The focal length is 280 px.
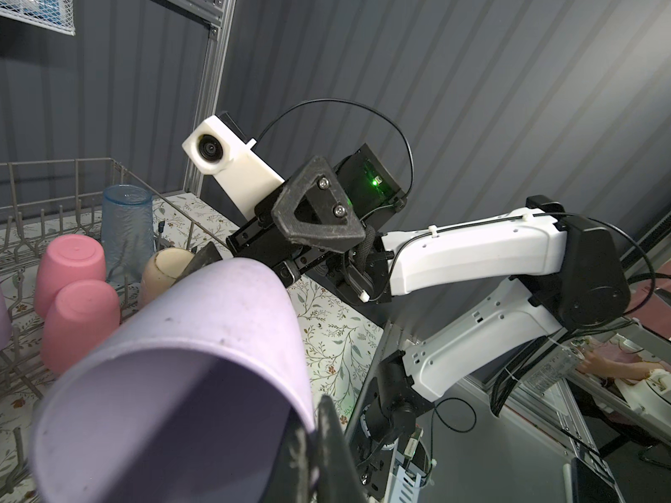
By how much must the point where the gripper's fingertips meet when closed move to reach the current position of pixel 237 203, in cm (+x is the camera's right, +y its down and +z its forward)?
(-7.5, -8.9, 14.2)

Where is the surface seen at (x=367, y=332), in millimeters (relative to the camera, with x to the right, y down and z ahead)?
(77, 190, 714)

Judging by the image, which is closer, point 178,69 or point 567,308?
point 567,308

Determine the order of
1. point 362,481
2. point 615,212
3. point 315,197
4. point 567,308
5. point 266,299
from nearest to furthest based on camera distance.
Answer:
point 266,299
point 315,197
point 567,308
point 362,481
point 615,212

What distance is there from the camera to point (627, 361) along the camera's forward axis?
98.5cm

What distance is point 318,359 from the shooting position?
0.58 meters

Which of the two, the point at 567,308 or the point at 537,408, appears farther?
the point at 537,408

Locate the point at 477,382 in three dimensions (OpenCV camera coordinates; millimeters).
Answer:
(355, 310, 748)

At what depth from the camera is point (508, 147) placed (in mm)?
584

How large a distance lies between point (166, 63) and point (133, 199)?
418 mm

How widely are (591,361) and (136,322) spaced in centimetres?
137.7

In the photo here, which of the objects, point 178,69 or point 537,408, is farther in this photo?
point 537,408

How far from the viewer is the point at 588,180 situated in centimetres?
56.0

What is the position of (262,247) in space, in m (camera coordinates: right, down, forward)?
(-0.064, -0.003, 0.239)

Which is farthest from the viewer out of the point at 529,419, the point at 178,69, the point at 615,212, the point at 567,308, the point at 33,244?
the point at 529,419

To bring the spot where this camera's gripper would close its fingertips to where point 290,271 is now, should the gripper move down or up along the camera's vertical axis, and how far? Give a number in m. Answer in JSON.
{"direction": "up", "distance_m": 0.035}

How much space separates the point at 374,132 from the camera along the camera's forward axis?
2.162 feet

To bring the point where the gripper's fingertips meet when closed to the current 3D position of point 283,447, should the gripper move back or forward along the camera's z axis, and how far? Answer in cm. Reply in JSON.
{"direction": "back", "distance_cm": 2.4}

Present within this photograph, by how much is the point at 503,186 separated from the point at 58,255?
2.474 feet

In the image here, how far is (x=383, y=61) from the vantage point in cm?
61.0

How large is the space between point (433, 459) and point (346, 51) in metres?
0.78

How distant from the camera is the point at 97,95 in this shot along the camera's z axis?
1.776ft

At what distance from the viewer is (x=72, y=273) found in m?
0.33

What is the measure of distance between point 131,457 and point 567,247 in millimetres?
382

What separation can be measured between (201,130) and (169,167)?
2.357 feet

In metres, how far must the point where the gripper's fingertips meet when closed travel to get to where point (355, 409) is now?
0.49

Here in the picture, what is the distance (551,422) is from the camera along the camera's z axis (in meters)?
0.75
